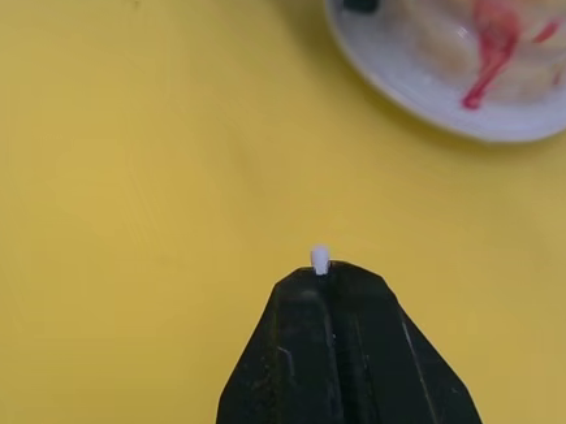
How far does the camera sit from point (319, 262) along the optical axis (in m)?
0.097

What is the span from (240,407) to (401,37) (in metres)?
0.168

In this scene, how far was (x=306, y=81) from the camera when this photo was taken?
0.639 ft

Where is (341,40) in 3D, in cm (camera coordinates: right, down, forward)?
(2.2, -6.5, 19.6)

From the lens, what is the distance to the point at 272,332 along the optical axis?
0.236 feet

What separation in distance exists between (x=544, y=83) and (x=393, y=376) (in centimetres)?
17.1

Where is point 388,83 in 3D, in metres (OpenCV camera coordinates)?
(0.039, -0.047, 0.189)

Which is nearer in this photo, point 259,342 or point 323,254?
point 259,342

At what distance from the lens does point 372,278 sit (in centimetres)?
8.7

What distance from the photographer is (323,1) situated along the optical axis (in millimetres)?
220

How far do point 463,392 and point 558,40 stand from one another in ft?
0.512

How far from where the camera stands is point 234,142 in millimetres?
172

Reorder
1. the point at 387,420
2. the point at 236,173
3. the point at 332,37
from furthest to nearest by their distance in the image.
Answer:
the point at 332,37
the point at 236,173
the point at 387,420

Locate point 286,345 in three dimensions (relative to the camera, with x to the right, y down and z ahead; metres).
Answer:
(0.000, 0.018, 0.068)

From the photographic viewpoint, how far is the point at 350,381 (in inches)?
2.55

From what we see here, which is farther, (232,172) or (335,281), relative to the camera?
(232,172)

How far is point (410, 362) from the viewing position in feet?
0.219

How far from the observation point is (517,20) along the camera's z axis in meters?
0.171

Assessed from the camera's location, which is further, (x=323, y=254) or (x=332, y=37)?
(x=332, y=37)

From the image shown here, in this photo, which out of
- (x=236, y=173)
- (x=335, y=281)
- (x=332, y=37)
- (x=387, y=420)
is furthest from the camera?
(x=332, y=37)

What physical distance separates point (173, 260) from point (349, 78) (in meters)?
0.104
